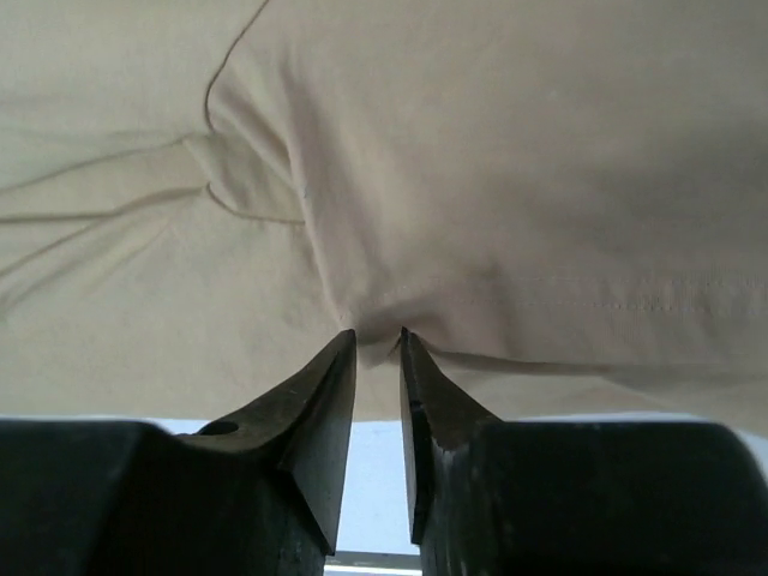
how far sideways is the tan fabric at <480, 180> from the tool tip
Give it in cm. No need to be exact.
right by 3

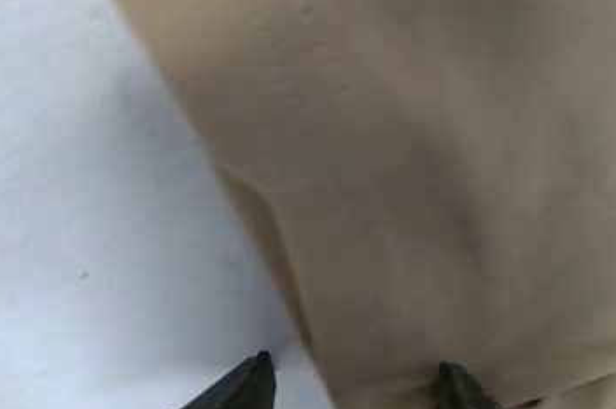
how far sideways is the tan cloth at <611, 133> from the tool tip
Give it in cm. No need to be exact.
right by 5

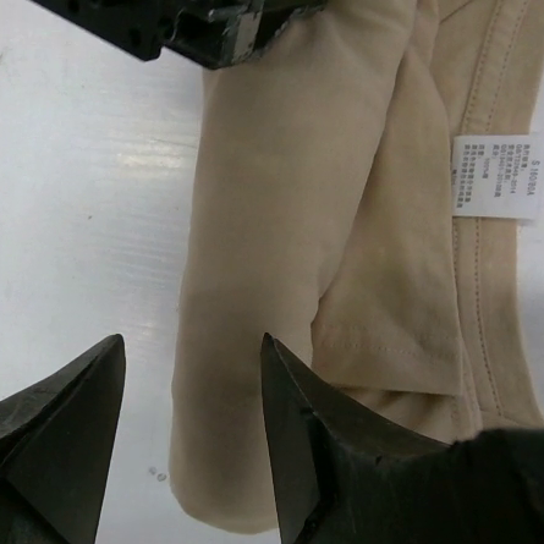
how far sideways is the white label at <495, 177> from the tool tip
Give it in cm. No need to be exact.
right by 12

